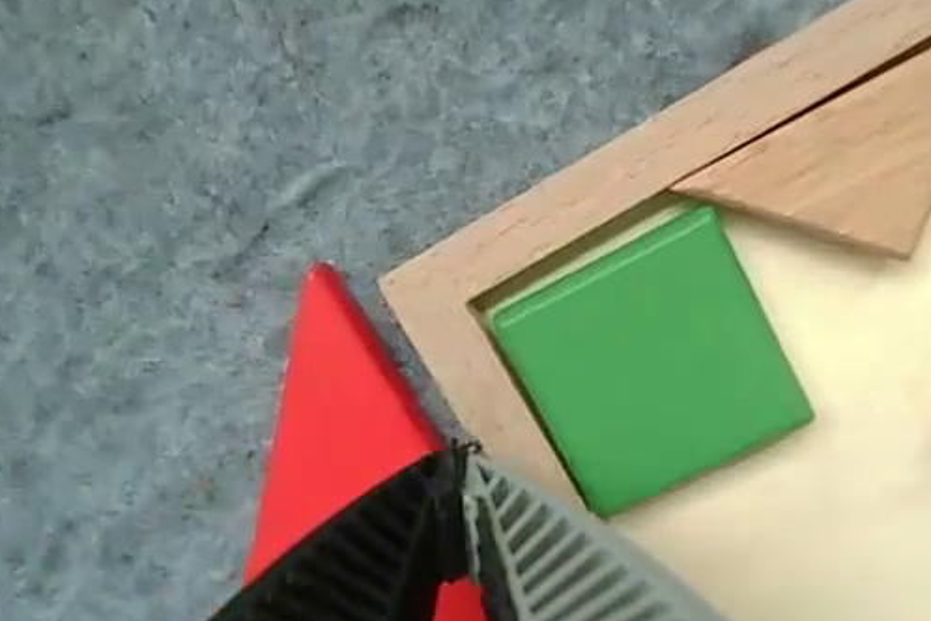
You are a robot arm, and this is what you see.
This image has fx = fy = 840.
**The arm sets a ruler down so it separates the red triangle located at x=354, y=425 from the green square. Which side of the ruler is the green square on in the image, right or left?**
right

**Scanning upward from the bottom edge of the image, which of the green square or the small tan triangle located at x=853, y=169 do you hit first?**
the green square

**Packing a shelf left to right in the order shown in the photo, does the small tan triangle located at x=853, y=169 go in before or after the red triangle located at x=354, y=425?**
after

**After turning the printed photo 360 degrees, which side of the green square is the small tan triangle located at x=853, y=169 on, right or left?**
right

**Suppose you tipped the photo onto its side so its top edge faced right. Which of the small tan triangle located at x=853, y=169 or the green square would sit nearer the left edge?**
the green square

